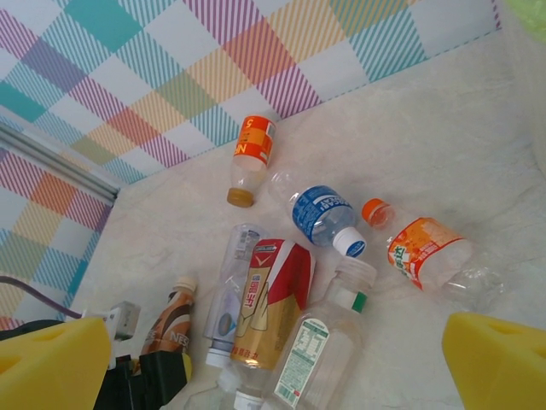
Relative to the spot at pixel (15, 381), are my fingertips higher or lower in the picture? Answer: Higher.
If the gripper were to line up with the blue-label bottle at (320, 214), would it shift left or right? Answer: Right.
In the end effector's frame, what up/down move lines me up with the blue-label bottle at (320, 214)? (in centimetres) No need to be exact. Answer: Down: 10 centimetres.
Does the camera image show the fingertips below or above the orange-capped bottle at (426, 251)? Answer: Below.
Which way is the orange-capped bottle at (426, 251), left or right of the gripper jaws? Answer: Right.
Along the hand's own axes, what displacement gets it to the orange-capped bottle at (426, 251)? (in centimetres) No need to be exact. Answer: Right: 14 centimetres / down: 9 centimetres / forward: 18 centimetres.
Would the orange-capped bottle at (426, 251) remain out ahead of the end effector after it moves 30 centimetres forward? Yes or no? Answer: No.
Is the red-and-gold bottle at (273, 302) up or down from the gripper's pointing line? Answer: Down.
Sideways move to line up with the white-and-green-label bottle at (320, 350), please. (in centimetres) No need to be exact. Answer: Right: 4 centimetres.
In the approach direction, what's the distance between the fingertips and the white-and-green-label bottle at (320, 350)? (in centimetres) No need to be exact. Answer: 14 centimetres.
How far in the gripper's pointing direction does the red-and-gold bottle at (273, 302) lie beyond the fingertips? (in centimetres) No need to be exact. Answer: 21 centimetres.
